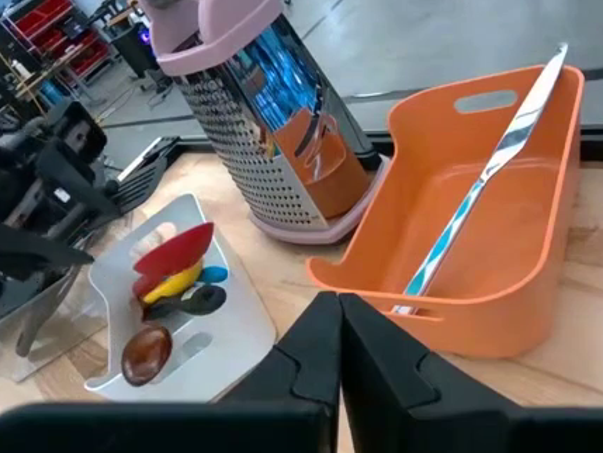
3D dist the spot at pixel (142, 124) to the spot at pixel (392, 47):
9.2 feet
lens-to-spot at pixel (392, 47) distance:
9.6 feet
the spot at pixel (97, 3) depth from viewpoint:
17.4 feet
